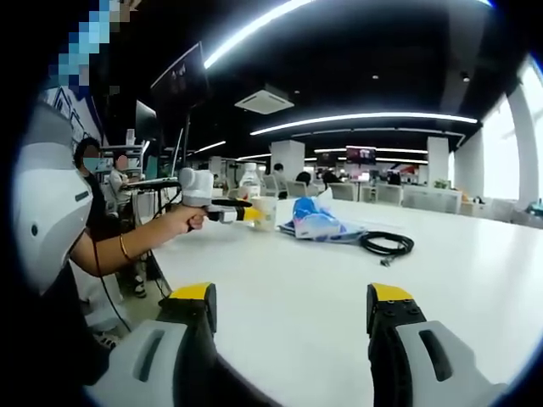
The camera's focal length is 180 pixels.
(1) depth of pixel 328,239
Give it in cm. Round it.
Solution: Approx. 39 cm
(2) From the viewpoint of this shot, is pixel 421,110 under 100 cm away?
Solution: Nope
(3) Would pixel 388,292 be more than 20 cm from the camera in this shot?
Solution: Nope
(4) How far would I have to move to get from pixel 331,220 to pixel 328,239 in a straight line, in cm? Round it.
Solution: Approx. 4 cm
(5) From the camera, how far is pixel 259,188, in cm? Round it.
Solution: Approx. 52 cm
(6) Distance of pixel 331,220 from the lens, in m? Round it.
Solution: Approx. 0.39 m
